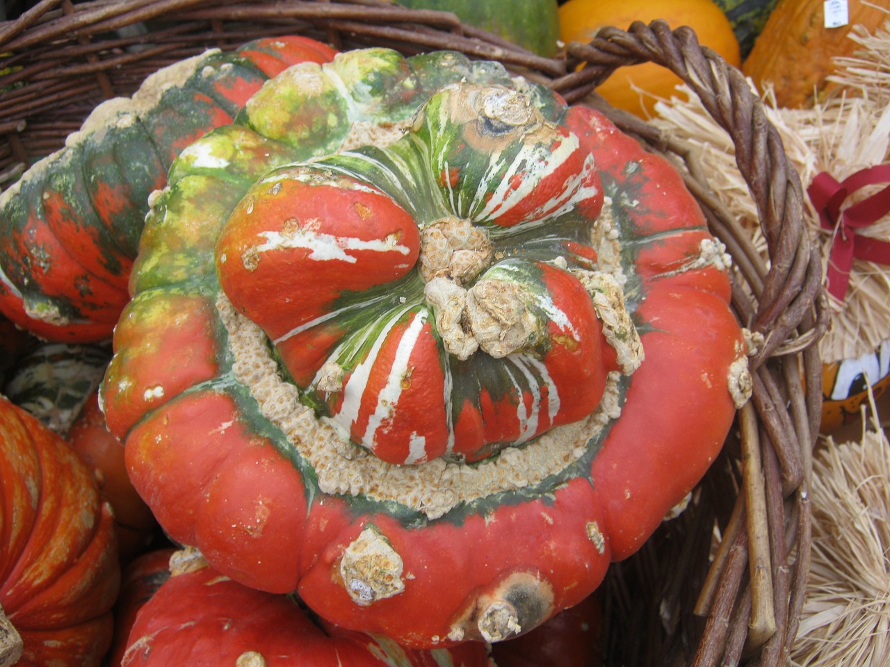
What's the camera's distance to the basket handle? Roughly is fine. About 424 mm.
